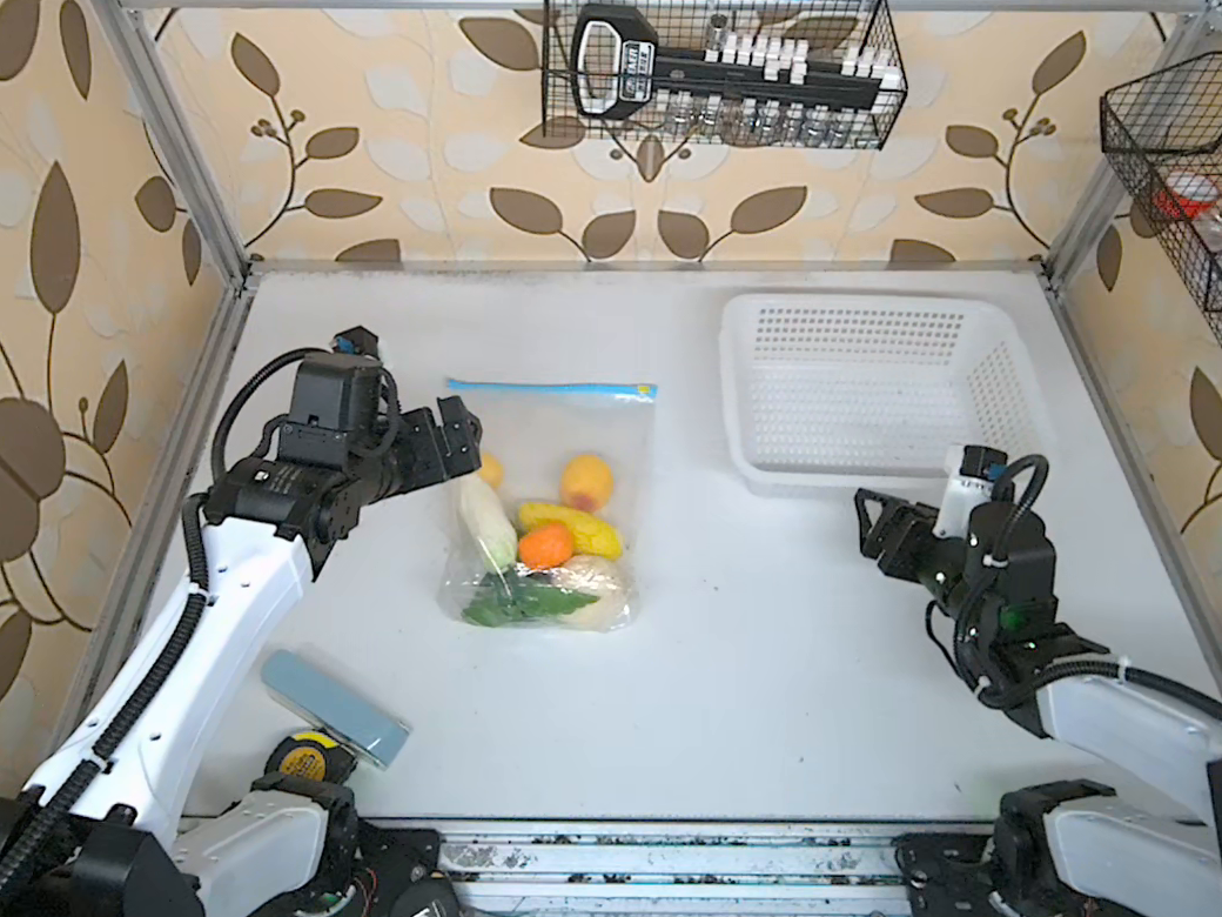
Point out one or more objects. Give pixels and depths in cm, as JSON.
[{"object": "red capped item in basket", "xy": [1194, 194], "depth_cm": 82.0}, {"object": "black socket tool set", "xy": [622, 67], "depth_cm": 85.6}, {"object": "grey blue flat plate", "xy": [324, 700], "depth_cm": 85.4}]
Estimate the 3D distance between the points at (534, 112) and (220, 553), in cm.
52.1
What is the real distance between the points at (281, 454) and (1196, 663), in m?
0.914
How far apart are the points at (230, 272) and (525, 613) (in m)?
0.708
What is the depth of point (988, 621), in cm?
69.6
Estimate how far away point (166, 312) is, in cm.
107.6
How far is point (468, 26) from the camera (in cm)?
98.0
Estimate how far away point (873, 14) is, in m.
0.937
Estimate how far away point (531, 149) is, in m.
1.110
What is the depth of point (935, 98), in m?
1.058
